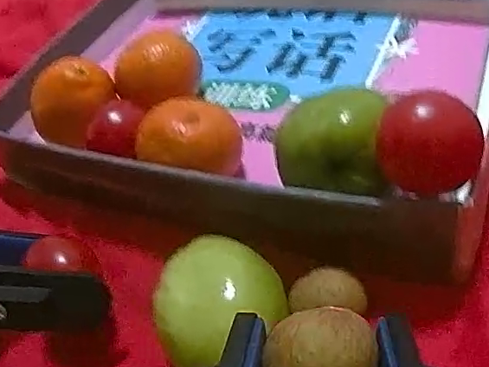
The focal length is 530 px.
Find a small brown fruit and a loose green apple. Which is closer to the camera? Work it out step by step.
Small brown fruit: at (322, 363), depth ≈ 10.5 cm
Loose green apple: at (220, 302), depth ≈ 14.2 cm
Comparison: 10.5 < 14.2
Closer: small brown fruit
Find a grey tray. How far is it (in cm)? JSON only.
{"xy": [261, 214], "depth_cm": 16.4}
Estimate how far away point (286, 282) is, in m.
0.168
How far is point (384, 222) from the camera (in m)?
0.147
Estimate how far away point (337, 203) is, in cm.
14.6
